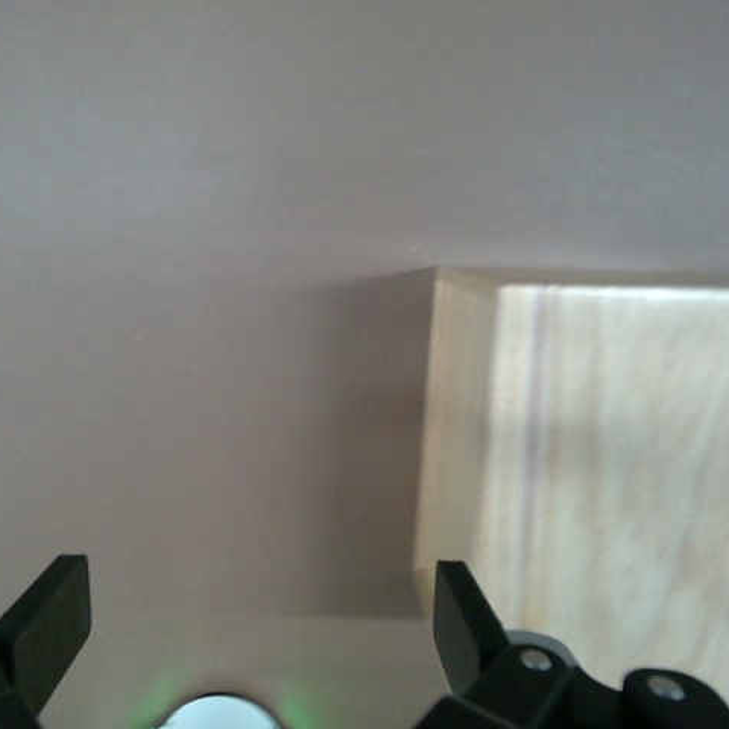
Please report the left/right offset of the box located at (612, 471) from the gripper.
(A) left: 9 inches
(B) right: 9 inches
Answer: B
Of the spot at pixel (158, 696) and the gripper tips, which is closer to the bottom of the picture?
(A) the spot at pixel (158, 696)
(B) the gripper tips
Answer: A
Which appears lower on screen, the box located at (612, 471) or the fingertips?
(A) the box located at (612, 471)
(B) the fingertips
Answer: B
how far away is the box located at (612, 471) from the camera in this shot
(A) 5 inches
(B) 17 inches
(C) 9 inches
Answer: B
